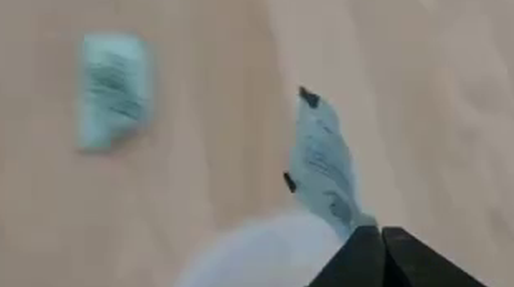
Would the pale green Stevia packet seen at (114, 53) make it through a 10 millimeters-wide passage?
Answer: No.
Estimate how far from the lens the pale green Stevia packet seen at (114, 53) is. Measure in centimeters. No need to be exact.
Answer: Depth: 26 centimeters.
